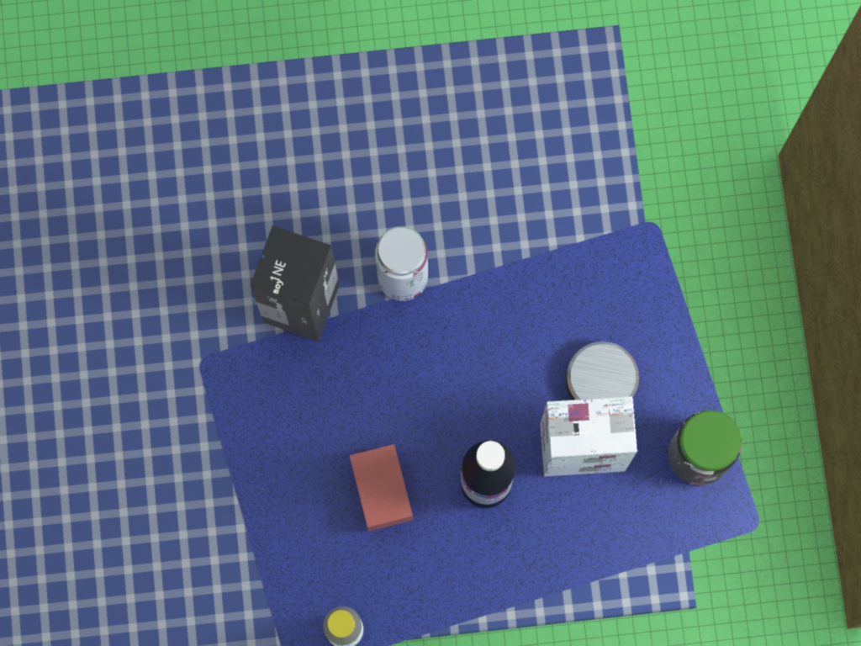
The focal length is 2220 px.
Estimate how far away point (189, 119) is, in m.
2.73
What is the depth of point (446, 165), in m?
2.71
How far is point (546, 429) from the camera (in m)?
2.52
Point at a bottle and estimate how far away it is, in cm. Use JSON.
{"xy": [487, 473], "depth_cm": 244.6}
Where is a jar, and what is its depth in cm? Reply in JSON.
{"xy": [705, 447], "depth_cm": 252.0}
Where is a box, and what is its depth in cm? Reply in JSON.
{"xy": [588, 436], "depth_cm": 248.4}
